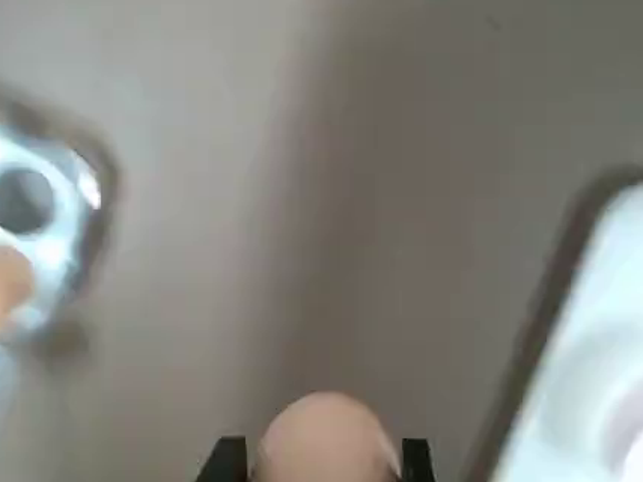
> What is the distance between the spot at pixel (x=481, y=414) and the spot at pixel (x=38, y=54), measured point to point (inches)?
12.9in
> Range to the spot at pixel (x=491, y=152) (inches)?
12.5in
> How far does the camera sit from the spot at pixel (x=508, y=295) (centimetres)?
34.5cm
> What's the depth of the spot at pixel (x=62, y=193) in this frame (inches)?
11.6in
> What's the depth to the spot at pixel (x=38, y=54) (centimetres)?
30.6cm
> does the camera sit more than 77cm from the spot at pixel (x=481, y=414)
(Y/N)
N
